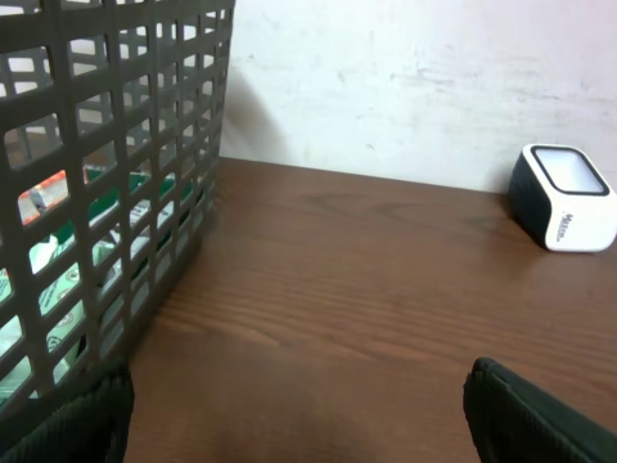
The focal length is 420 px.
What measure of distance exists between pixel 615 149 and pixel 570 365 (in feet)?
1.185

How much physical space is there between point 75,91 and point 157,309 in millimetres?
219

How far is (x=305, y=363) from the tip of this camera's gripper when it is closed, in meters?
0.224

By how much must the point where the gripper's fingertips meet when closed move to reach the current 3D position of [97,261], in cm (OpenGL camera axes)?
(-11.2, 1.7, -13.0)

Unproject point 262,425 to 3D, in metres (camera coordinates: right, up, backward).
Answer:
(-0.029, -0.123, -0.264)

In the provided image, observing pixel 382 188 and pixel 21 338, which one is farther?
pixel 382 188

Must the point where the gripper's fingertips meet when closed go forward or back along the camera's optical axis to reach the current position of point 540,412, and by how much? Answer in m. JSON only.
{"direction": "back", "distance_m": 0.025}

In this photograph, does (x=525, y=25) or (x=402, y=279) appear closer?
(x=402, y=279)

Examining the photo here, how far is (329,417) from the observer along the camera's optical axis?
0.274m

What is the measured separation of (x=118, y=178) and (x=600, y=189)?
0.495 m

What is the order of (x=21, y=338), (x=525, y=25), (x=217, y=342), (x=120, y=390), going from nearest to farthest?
(x=120, y=390) < (x=21, y=338) < (x=217, y=342) < (x=525, y=25)

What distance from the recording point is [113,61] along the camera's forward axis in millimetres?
182

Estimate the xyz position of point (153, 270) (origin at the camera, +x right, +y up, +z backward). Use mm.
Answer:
(-113, -29, -301)

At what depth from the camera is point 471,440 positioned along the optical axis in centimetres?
27.0

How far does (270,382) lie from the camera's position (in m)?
0.292

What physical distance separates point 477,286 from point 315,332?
0.175 m

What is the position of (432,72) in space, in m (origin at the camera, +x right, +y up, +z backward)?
(0.153, 0.197, -0.521)

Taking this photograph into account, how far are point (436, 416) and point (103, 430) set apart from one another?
0.252 meters

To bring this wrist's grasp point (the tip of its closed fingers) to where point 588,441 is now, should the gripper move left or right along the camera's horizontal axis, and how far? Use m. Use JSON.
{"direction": "right", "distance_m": 0.044}

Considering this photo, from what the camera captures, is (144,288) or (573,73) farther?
(573,73)

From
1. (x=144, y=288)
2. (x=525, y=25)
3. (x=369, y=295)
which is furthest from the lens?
(x=525, y=25)

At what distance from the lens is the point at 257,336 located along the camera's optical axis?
32.7 centimetres

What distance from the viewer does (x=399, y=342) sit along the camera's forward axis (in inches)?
13.22

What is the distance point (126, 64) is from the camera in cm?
19.3

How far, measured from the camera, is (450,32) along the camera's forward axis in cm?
49.7

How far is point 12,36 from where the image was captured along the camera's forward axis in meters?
0.125

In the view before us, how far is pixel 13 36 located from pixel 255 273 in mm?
290
